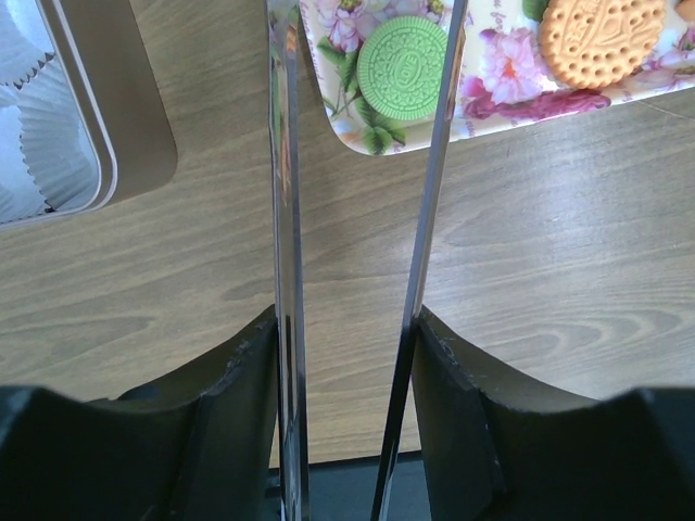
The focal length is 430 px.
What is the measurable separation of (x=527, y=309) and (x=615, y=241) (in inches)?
2.26

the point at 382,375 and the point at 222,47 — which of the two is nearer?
the point at 222,47

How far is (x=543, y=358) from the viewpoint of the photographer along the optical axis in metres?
0.249

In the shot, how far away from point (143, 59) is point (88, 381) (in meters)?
0.216

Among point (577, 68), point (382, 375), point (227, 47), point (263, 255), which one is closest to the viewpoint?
point (577, 68)

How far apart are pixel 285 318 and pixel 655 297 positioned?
0.208m

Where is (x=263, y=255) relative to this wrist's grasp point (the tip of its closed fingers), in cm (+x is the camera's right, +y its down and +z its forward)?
(-4.9, -2.2, 9.5)

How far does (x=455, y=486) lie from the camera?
85mm

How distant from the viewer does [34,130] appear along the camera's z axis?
20.3 centimetres

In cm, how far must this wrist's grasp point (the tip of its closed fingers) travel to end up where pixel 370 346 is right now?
11.4

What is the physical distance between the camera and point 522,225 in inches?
8.78

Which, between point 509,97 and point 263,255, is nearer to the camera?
point 509,97

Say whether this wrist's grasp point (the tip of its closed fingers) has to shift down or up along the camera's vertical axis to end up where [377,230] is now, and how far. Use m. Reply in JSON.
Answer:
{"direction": "up", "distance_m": 0.036}

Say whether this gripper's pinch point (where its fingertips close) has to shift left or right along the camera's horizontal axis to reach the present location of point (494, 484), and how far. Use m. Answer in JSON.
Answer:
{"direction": "right", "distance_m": 0.023}

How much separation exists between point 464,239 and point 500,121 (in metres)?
0.064

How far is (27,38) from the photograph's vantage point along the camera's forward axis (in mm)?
209

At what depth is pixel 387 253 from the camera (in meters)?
0.236

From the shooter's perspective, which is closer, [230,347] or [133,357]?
[230,347]

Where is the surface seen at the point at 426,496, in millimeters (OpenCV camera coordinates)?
(52, 161, 291)

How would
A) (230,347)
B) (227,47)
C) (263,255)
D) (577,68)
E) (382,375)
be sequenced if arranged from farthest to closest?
1. (382,375)
2. (263,255)
3. (227,47)
4. (577,68)
5. (230,347)

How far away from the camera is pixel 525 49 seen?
0.191 metres

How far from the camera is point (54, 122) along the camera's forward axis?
210mm

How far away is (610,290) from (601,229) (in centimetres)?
3.6

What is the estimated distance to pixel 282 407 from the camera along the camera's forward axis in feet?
0.423

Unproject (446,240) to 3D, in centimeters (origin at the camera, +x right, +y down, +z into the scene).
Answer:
(5.2, -1.3, 23.0)

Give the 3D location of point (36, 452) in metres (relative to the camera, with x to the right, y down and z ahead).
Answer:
(-0.028, 0.017, 0.038)

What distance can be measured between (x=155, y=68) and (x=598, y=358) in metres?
0.291
